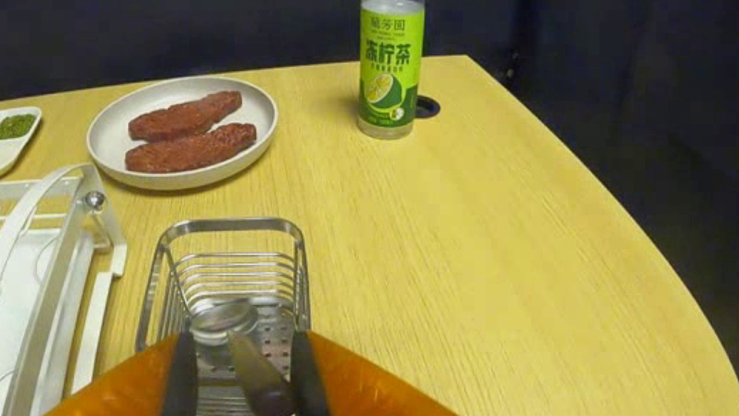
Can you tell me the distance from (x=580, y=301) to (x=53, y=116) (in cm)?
62.1

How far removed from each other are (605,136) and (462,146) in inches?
19.98

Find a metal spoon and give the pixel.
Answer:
(245, 356)

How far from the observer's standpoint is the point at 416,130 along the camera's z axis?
0.495 m

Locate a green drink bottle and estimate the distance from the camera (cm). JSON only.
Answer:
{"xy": [390, 43], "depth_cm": 40.8}

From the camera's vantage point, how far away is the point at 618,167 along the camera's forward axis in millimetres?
814

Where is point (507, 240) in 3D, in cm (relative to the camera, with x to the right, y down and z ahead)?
(11.4, 3.1, 37.0)

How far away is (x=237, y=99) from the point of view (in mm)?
497

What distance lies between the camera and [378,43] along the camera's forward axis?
412 millimetres

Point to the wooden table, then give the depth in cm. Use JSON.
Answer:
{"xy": [520, 292], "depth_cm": 32.7}

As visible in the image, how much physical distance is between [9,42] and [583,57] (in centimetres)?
99.6

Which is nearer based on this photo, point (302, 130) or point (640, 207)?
point (302, 130)

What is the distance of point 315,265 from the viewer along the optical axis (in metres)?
0.339

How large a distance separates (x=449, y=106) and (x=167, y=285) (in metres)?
0.417

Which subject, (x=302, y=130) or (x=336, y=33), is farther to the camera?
(x=336, y=33)

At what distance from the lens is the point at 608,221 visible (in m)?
0.389

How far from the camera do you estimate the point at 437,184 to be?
1.391ft

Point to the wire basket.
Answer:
(229, 255)

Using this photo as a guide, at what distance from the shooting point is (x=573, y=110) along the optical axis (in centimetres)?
85.5

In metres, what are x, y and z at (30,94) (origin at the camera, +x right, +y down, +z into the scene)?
(-0.526, -0.198, 0.572)

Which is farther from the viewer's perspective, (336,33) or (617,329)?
(336,33)
